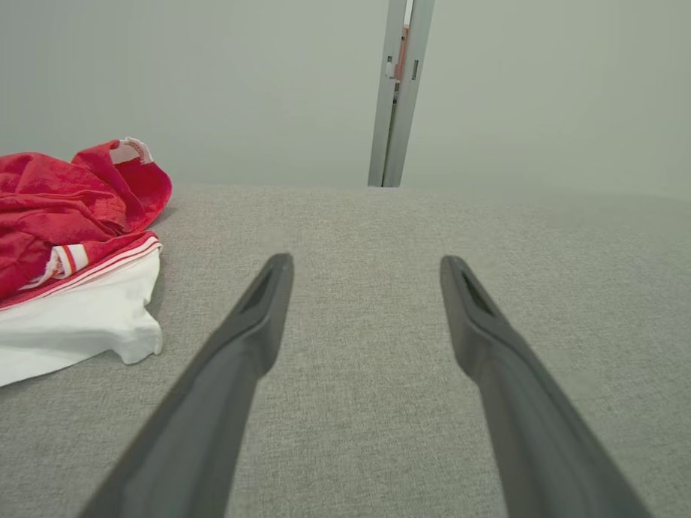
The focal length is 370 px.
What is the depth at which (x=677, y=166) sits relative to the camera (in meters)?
0.903

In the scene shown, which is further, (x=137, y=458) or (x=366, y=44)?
(x=366, y=44)

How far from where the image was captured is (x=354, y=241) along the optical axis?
353mm

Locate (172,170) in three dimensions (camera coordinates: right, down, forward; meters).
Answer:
(-0.345, -0.178, 0.732)

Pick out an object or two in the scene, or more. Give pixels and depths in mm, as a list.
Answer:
- garment [18, 250]: 247 mm

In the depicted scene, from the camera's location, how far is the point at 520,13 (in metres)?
0.654

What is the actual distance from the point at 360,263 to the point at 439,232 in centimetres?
10.7

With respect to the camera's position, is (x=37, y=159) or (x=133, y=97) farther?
(x=133, y=97)

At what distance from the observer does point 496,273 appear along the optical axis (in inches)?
12.89

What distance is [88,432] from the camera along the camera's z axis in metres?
0.192

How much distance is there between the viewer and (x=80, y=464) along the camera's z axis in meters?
0.181

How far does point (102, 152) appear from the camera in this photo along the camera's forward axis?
12.41 inches

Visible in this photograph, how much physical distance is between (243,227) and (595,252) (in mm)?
367

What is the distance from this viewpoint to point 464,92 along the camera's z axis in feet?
2.391

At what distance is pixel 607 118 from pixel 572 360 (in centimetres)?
80.2

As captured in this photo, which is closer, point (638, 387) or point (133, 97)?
point (638, 387)

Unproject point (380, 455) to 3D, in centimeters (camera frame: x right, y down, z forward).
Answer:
(1.9, 10.5, 19.7)

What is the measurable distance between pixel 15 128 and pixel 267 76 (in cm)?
46.6
